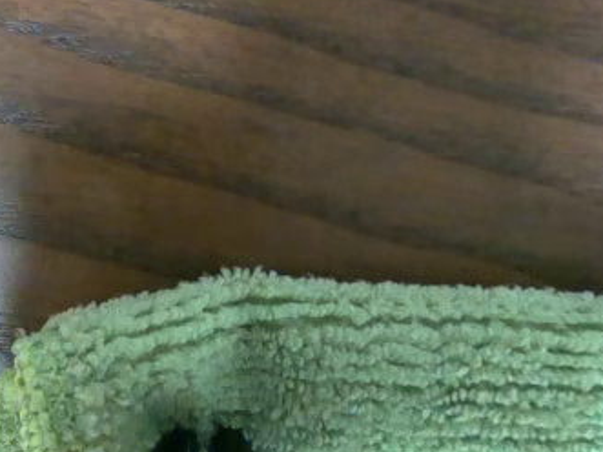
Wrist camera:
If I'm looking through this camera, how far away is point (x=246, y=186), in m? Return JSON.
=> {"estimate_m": 0.092}
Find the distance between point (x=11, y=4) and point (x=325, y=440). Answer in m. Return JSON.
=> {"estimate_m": 0.081}
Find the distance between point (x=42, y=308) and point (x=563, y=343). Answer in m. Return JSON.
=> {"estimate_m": 0.083}
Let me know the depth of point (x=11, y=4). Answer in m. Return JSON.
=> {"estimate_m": 0.079}
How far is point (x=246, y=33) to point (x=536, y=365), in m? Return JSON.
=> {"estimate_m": 0.069}
